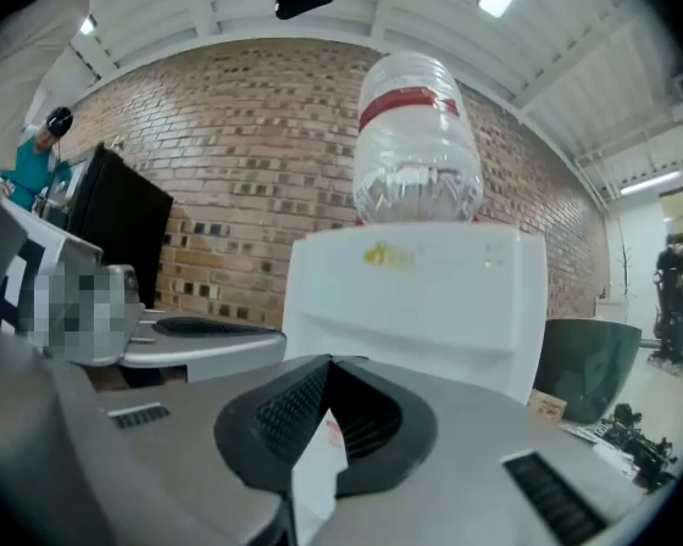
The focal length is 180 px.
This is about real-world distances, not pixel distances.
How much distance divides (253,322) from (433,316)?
2.074ft

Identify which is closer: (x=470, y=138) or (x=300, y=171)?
(x=470, y=138)

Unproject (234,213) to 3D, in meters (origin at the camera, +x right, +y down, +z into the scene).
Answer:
(-0.409, -0.226, 0.618)

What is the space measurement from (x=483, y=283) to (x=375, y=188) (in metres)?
0.206

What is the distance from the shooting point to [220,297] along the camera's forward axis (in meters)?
0.603

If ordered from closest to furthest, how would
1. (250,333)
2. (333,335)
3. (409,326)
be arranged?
(250,333) < (409,326) < (333,335)

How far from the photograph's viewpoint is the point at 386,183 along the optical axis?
25.2 cm

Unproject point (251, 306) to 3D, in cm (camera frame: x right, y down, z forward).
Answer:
(-32.6, 12.6, 62.2)

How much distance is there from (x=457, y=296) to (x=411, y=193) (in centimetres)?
15.8

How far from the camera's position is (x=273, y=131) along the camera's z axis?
64.9 centimetres

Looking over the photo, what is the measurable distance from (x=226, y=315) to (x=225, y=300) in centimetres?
5.6

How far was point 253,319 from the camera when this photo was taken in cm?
62.1

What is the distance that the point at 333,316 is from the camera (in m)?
0.214

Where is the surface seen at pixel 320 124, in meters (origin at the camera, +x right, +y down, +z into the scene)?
(-0.088, -0.672, 0.684)

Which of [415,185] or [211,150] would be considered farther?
[211,150]

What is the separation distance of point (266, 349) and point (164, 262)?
82.2cm

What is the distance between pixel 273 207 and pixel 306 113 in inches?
19.98

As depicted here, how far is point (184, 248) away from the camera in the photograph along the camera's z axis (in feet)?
1.903

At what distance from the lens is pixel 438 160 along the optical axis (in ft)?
0.698

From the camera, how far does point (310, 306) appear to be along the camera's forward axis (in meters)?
0.233

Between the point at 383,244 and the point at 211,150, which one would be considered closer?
the point at 383,244

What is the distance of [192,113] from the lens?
1.891ft

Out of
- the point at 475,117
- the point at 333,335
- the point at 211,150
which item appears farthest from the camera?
the point at 475,117
